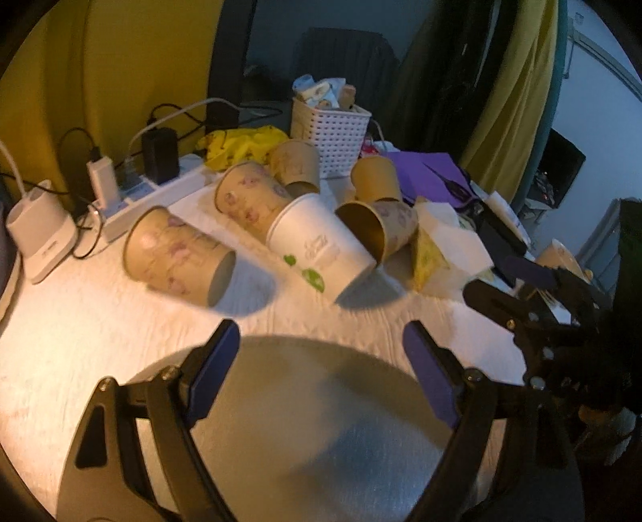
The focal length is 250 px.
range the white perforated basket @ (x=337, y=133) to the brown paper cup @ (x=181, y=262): 27.9 cm.
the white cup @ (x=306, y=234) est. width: 5.6 cm.
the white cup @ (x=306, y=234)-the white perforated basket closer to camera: The white cup.
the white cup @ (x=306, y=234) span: 8.5 cm.
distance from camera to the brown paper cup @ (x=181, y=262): 16.1 cm.
